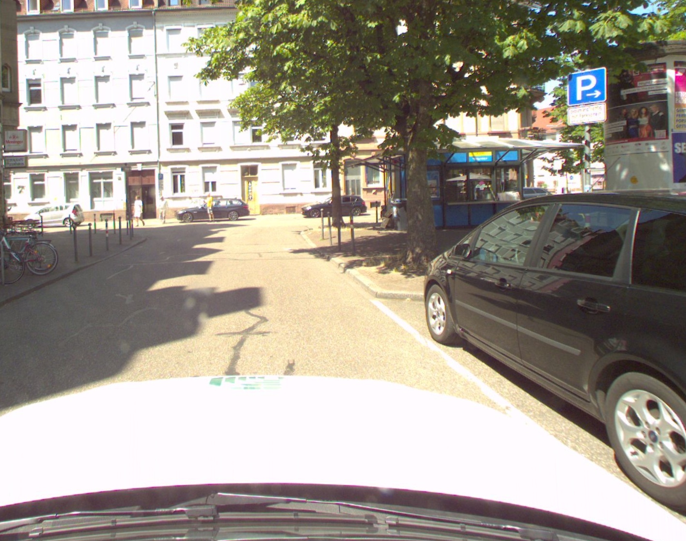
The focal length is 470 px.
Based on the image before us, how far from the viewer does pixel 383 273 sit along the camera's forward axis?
8830 mm

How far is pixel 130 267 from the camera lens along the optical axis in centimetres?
1061

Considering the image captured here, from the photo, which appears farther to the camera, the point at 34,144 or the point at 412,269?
the point at 34,144

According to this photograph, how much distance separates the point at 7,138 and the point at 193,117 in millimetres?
20011

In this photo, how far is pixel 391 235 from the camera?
15751mm

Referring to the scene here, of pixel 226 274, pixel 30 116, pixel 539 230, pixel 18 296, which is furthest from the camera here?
pixel 30 116

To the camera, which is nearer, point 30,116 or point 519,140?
point 519,140

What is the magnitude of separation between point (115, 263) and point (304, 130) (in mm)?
10682

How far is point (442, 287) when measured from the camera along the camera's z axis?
17.3 ft

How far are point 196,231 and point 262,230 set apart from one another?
10.5ft

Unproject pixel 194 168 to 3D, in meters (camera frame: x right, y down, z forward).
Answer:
(-11.10, -7.37, 33.00)

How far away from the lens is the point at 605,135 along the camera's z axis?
10814mm

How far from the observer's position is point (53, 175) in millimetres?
30896

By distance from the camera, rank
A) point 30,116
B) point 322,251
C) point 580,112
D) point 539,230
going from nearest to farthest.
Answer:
point 539,230
point 580,112
point 322,251
point 30,116

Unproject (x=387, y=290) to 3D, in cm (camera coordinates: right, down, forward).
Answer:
(61, 29, 774)

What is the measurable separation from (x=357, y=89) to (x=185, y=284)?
17.4 feet

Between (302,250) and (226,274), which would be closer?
(226,274)

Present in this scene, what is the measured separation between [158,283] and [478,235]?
590cm

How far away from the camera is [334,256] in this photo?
11.4 m

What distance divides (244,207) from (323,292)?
22928 mm

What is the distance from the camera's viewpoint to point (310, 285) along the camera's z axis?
848cm

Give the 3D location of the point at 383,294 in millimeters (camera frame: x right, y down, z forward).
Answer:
(547, 339, 7696)

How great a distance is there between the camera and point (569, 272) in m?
3.48
